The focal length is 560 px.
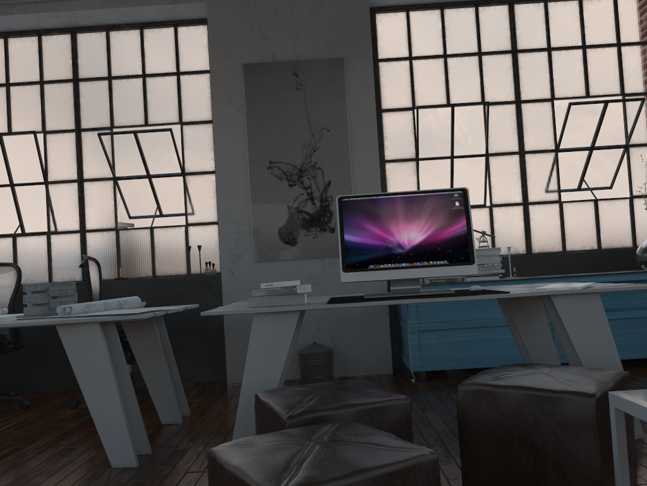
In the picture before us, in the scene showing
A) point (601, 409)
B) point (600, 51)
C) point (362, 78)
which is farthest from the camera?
point (600, 51)

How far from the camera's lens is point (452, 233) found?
2.96 metres

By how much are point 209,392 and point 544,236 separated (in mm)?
3119

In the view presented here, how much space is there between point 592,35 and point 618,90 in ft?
1.75

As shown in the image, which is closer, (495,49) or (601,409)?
(601,409)

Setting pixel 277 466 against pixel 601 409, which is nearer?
pixel 277 466

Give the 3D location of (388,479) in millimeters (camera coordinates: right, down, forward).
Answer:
(144, 490, 1245)

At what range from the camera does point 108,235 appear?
4950 millimetres

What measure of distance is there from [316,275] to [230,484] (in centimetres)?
332

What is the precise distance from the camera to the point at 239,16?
467 cm

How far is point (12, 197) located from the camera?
16.5 feet

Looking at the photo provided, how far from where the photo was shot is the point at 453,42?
4962 millimetres

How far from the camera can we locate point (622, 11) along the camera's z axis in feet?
16.2

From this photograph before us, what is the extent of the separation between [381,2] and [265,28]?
1.06 meters

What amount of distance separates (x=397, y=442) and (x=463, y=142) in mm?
3917

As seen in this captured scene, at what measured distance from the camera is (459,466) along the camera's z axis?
234cm

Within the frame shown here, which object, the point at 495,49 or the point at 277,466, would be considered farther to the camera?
the point at 495,49

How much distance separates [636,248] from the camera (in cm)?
473

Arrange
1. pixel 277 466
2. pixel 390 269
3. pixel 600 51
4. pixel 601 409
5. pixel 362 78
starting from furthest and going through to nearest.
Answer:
1. pixel 600 51
2. pixel 362 78
3. pixel 390 269
4. pixel 601 409
5. pixel 277 466

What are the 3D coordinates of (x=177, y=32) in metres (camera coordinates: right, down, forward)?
(-1.30, -2.02, 5.00)

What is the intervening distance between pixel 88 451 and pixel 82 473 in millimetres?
363

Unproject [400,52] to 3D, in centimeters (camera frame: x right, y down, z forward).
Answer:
(68, -182, 497)

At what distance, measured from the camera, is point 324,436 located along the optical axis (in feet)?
4.79
